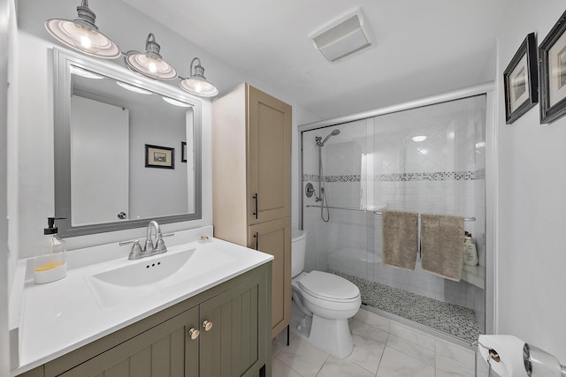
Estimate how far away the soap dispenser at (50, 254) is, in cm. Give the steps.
Edges: (50, 217), (50, 282)
Actual span ≈ 26.6 cm
Span in pixels = 282 − 217 = 65 px
Focal length ≈ 210 px
Distance from the camera = focal length × actual span ÷ span in pixels = 210 × 26.6 ÷ 65 = 85.9 cm
